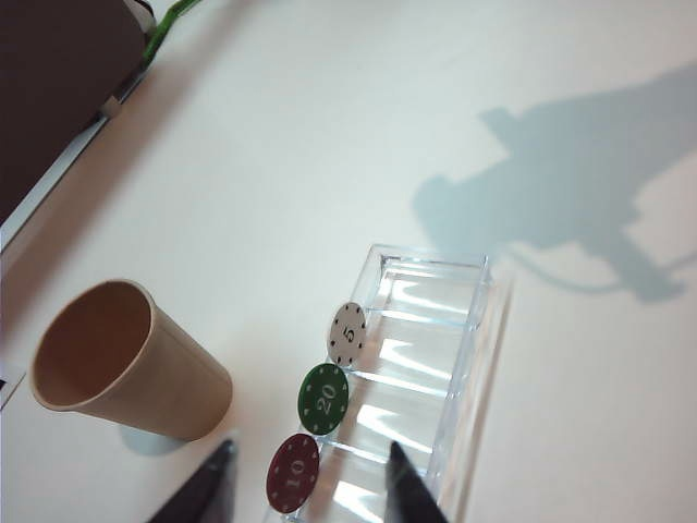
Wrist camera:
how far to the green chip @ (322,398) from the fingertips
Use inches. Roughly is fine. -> 7 in
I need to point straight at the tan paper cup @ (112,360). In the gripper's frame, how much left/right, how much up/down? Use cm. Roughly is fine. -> left: 14 cm; down: 12 cm
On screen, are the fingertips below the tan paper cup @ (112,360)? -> yes
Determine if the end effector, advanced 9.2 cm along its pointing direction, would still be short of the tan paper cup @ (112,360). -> yes
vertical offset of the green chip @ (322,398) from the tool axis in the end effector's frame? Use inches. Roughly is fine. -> down: 5 in
